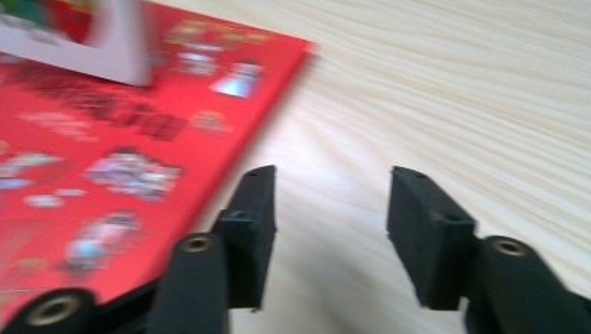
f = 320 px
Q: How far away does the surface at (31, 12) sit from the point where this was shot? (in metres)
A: Roughly 0.154 m.
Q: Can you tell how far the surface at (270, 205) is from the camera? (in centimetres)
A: 8.7 cm.
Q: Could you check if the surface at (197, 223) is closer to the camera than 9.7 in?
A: Yes.
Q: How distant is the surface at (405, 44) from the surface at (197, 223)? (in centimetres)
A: approx 16.5 cm
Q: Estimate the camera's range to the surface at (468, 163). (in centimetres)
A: Around 15.0 cm.
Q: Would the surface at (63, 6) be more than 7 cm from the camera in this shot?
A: Yes.
